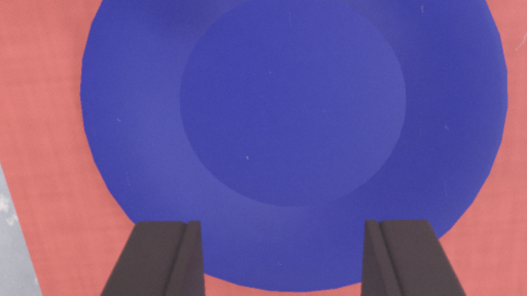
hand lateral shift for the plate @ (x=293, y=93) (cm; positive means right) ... 0.5
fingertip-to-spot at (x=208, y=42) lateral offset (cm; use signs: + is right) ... -3.1
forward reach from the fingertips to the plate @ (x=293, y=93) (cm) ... 12.2
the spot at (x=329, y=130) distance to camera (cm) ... 22.3
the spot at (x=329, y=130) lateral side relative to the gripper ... right
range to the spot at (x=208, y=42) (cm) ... 21.1
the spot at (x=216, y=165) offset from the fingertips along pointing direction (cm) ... 12.3
